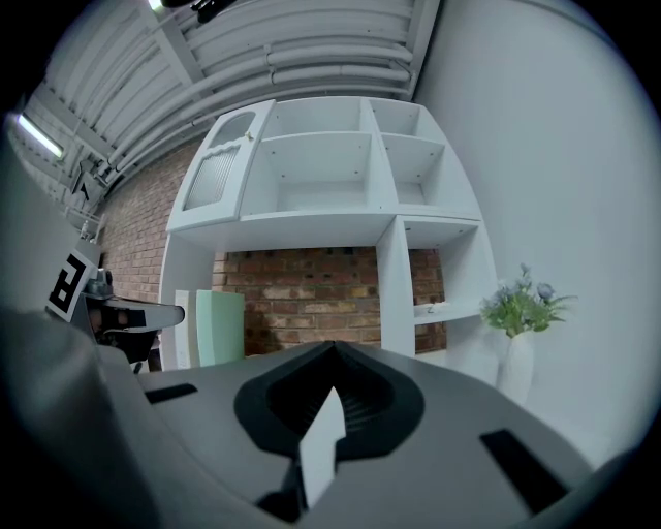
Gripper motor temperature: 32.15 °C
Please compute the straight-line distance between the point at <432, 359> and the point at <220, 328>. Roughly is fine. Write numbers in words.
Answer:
Seventy-one centimetres
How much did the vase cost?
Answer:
I can't tell the vase's price from a photo.
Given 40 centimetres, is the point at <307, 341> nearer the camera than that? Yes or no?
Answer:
No
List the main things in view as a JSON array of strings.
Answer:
["white shelving unit", "cabinet door with a glass panel", "brick wall", "flowers in a white vase", "pale green upright object", "white upright object", "black and white marker", "ceiling pipes", "ceiling light", "gripper"]
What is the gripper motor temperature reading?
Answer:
32.15 °C
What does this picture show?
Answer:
A fisheye view from a gripper facing a white shelving unit in front of a brick wall, with a vase of flowers to the right.
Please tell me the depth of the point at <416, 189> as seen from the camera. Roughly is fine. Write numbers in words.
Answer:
Sixty-five centimetres
